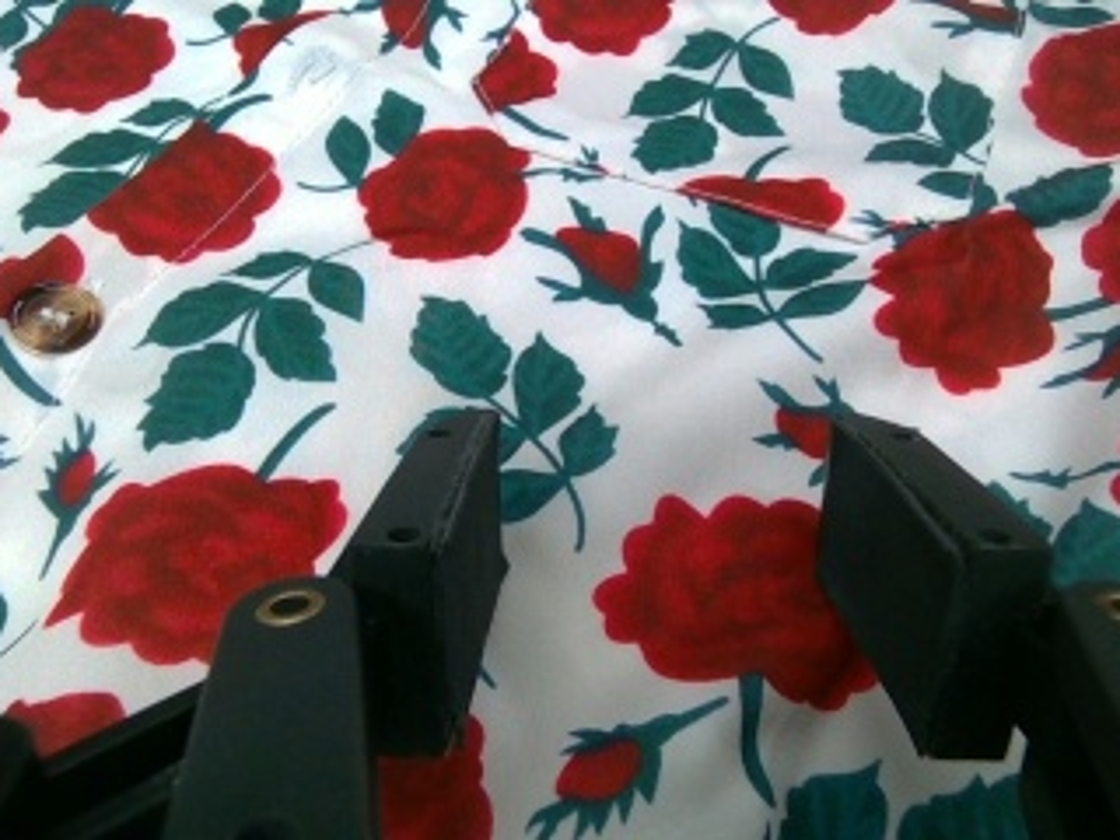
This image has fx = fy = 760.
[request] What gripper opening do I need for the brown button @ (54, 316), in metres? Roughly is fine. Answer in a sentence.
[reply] The physical width of the brown button @ (54, 316) comes out to 0.02 metres.
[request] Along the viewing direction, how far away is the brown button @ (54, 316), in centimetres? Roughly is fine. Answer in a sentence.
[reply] The range from the camera to the brown button @ (54, 316) is 15 centimetres.
